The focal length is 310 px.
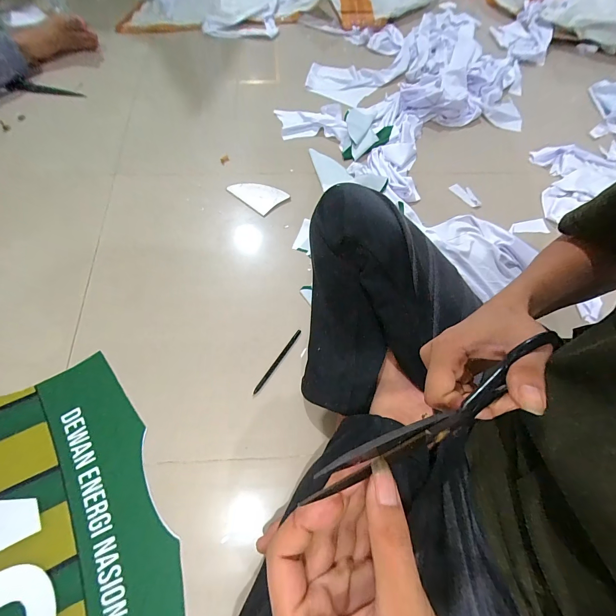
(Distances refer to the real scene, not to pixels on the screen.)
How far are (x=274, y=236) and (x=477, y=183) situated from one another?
49.0 cm

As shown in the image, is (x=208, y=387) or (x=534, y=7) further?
(x=534, y=7)

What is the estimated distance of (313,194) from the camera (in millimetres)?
678

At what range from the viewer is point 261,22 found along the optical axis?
3.101 ft

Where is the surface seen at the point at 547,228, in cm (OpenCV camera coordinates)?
(51.6, -17.0, 66.5)

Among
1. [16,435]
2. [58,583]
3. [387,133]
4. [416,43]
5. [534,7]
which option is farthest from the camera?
[534,7]

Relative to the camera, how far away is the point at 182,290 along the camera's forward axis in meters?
0.57

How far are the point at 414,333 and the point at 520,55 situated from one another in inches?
37.41

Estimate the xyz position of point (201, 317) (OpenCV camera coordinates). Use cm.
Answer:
(-19.4, 1.7, 56.4)

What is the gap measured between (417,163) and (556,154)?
0.33 m

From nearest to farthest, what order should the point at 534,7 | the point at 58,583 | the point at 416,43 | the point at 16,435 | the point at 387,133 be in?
the point at 58,583 → the point at 16,435 → the point at 387,133 → the point at 416,43 → the point at 534,7

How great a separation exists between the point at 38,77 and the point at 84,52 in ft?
0.44

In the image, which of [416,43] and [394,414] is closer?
[394,414]

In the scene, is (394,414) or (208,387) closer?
(394,414)

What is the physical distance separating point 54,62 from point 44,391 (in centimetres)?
82.2

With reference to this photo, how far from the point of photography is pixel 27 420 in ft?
1.61

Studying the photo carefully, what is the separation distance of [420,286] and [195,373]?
39.3 cm

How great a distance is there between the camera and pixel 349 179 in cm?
69.0

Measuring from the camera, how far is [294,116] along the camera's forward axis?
0.75 meters

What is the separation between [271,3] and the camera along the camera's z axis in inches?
36.77

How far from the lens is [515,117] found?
2.589ft

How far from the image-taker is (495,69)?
78.1cm

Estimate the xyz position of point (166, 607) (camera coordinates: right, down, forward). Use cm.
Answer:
(-19.3, 41.0, 42.2)
